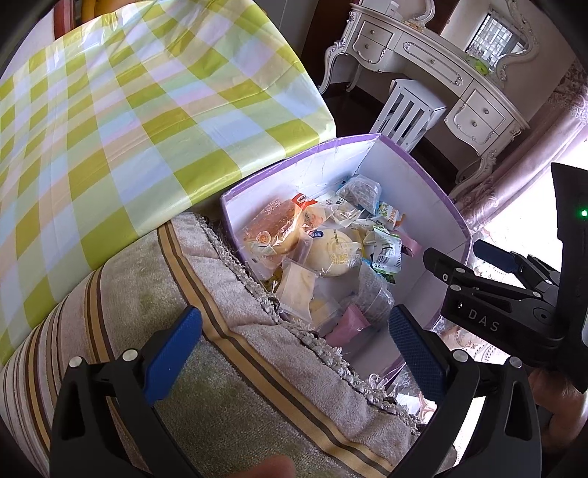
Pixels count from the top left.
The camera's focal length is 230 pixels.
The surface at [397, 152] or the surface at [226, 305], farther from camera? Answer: The surface at [397, 152].
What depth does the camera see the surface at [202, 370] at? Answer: 8.7 centimeters.
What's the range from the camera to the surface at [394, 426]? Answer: 7.6 centimeters.
